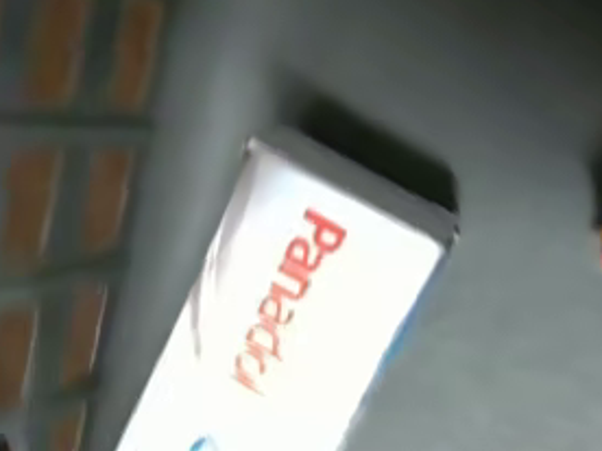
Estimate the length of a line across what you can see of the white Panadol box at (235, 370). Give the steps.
Actual span ≈ 5.0 cm
Edges: (171, 337), (347, 429)
Span in the image = √((347 − 171)² + (429 − 337)²) = 199 px
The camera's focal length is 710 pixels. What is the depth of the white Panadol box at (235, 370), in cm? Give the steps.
Distance from the camera = focal length × actual span / span in the image = 710 × 5.0 / 199 = 17.8 cm
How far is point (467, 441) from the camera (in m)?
0.181
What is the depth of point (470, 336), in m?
0.176
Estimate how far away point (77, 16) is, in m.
0.149
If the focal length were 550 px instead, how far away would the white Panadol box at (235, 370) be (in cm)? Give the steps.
Distance from the camera = focal length × actual span / span in the image = 550 × 5.0 / 199 = 13.8 cm
